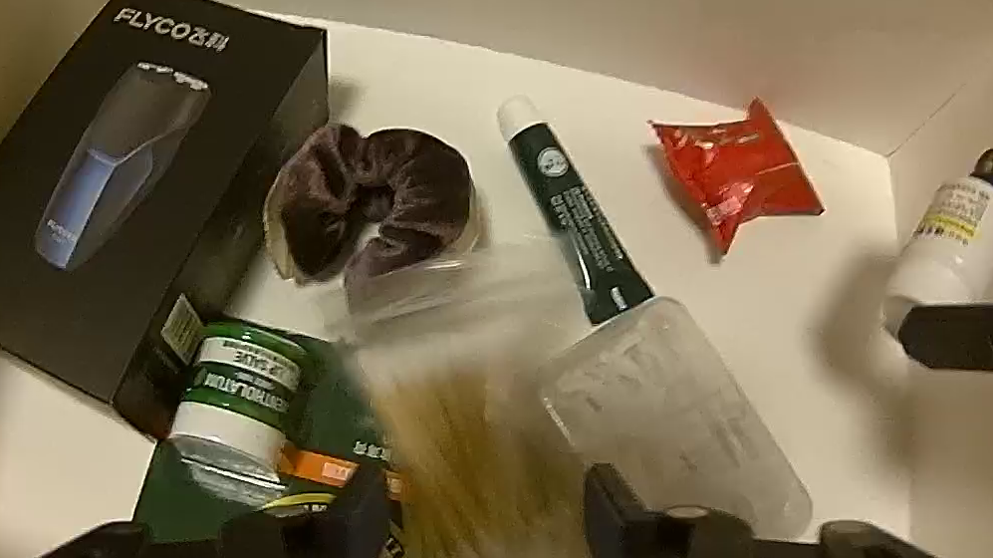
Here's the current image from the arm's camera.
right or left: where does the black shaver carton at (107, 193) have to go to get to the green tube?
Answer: right
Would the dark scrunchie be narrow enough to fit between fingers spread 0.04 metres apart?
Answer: no
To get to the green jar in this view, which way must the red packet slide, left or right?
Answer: left
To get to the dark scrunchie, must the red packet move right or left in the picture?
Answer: left
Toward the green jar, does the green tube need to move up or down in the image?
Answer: down
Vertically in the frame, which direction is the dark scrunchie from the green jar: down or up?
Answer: up
